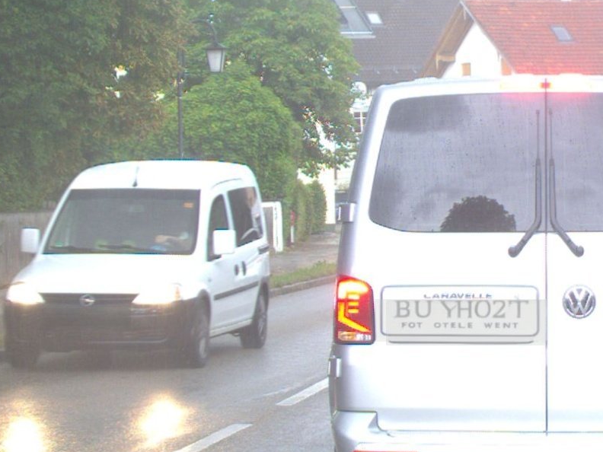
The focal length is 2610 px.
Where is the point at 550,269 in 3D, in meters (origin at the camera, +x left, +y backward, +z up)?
(-1.00, -10.48, -0.18)

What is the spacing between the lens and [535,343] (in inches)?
412

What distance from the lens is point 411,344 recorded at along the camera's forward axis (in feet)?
34.3

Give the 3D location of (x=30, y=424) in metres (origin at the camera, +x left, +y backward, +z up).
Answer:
(1.71, -16.60, -1.24)

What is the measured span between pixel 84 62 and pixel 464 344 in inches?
969

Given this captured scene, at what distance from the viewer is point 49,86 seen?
34093 mm

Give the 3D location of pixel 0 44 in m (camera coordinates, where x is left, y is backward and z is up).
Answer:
(3.86, -33.81, 2.32)

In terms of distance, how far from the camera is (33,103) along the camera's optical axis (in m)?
33.7

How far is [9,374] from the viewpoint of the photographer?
21131 mm

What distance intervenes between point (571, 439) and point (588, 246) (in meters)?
0.77

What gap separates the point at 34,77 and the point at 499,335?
948 inches

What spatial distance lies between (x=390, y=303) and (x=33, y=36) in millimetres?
23590

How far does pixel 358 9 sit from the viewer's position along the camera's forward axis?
241 ft

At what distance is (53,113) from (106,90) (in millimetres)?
4893

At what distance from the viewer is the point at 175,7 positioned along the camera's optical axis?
39.7 meters

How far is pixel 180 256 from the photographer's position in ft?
73.8

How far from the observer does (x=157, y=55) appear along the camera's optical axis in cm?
3943

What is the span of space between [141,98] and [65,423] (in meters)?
23.4
